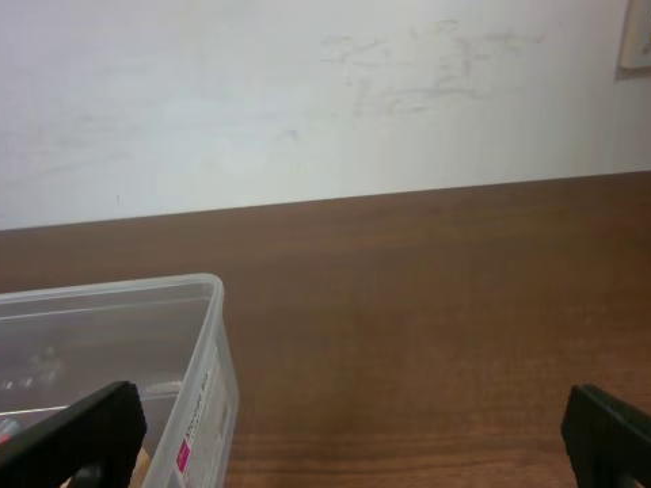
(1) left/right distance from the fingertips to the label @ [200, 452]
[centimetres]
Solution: 7.4 centimetres to the left
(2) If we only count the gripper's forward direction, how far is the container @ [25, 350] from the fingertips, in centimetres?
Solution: about 17.5 centimetres
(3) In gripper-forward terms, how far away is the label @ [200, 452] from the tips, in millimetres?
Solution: about 83 millimetres
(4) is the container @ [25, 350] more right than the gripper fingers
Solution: no
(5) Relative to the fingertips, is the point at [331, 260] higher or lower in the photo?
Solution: higher
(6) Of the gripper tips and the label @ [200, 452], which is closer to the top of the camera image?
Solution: the gripper tips
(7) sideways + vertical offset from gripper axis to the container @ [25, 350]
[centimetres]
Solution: 23.0 centimetres to the left, 12.6 centimetres down
